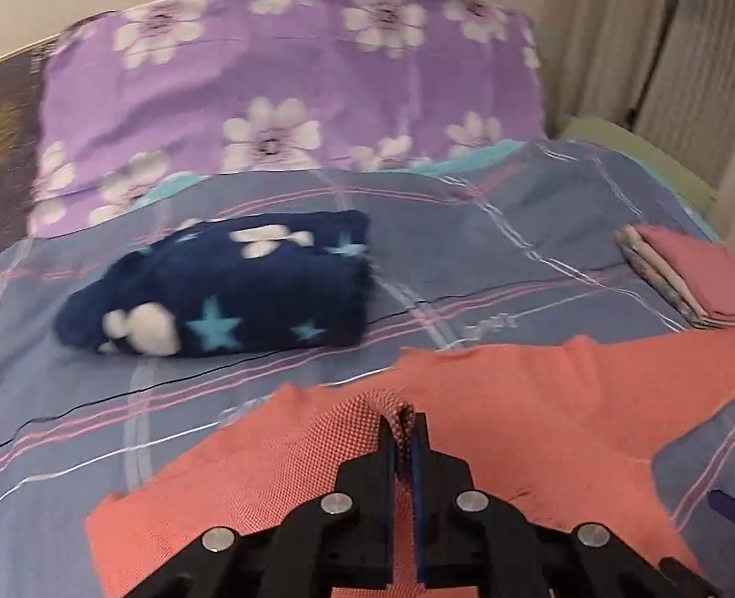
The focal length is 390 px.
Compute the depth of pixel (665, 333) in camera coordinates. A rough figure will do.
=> ~40cm
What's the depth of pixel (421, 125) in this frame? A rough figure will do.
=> ~100cm
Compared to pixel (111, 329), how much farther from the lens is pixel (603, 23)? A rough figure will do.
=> ~59cm
